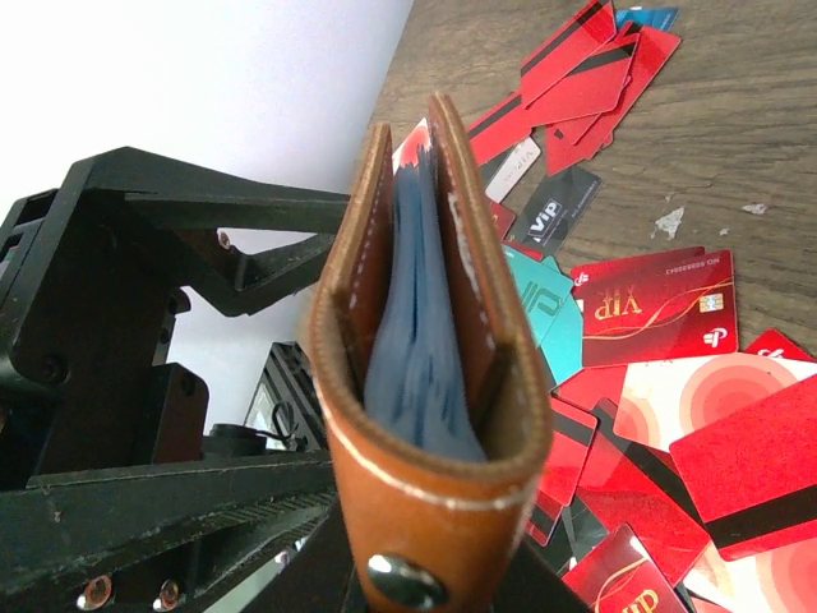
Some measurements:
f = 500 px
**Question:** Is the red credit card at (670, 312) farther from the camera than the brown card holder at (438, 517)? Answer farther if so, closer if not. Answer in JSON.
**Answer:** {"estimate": "farther"}

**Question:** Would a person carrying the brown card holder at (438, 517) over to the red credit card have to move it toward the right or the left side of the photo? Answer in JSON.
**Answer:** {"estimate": "right"}

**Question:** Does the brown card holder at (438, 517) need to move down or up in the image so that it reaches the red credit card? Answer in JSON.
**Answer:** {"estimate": "up"}

